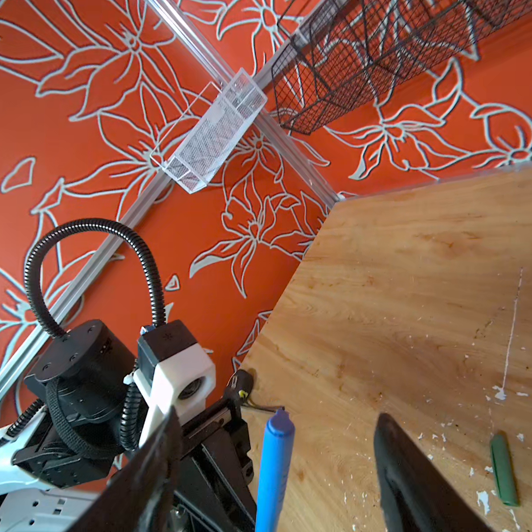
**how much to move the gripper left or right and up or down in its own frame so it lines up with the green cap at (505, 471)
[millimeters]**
The gripper should go 235 millimeters right and 231 millimeters down.

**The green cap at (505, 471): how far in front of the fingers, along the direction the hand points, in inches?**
About 4.6 inches along the axis.

